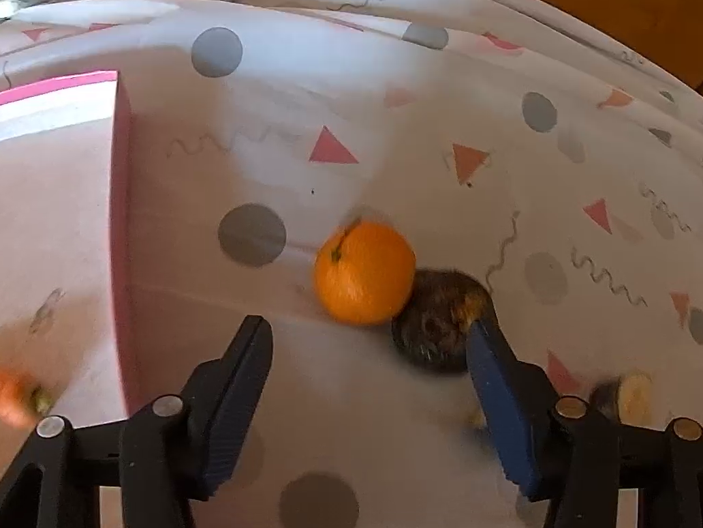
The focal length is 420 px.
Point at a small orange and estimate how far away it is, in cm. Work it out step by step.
Location: (363, 272)
Edges: (351, 323), (376, 223)
Span in the image = sqrt((376 - 351)**2 + (323 - 223)**2) = 103 px
True span ~ 4.0 cm
Depth = focal length * true span / span in the image = 420 * 4.0 / 103 = 16.3 cm
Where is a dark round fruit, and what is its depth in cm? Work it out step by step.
Location: (431, 327)
Edges: (423, 368), (468, 275)
Span in the image = sqrt((468 - 423)**2 + (368 - 275)**2) = 103 px
True span ~ 4.3 cm
Depth = focal length * true span / span in the image = 420 * 4.3 / 103 = 17.5 cm
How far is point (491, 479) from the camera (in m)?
0.15
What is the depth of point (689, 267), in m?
0.26
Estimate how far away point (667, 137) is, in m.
0.30
